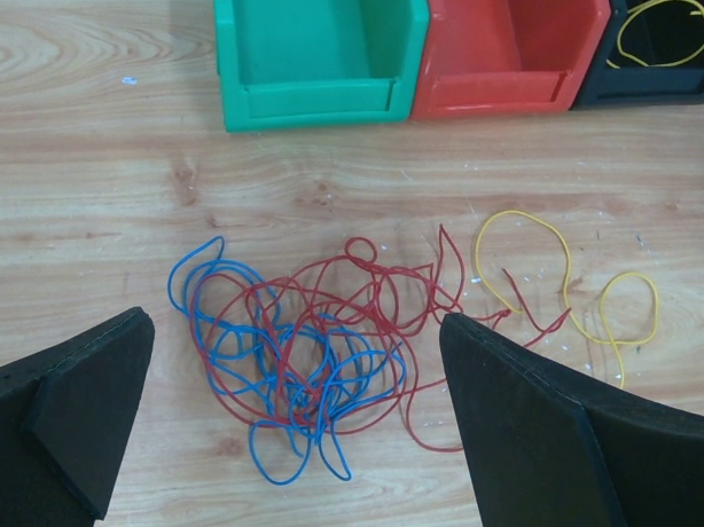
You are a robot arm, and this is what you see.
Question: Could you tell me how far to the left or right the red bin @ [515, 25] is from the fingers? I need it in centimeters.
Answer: 16.0 centimeters right or so.

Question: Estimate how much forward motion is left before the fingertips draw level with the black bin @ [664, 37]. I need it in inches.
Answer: 11.9 inches forward.

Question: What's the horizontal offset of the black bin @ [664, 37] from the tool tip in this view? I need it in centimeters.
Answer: For the black bin @ [664, 37]: 28.2 centimeters right.

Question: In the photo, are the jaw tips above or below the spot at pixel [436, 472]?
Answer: The jaw tips appear above the spot at pixel [436, 472] in the photo.

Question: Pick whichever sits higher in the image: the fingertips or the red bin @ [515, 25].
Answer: In the image, the red bin @ [515, 25] appears higher than the fingertips.

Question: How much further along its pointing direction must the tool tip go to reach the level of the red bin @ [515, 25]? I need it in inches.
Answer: I'd say 11.8 inches.

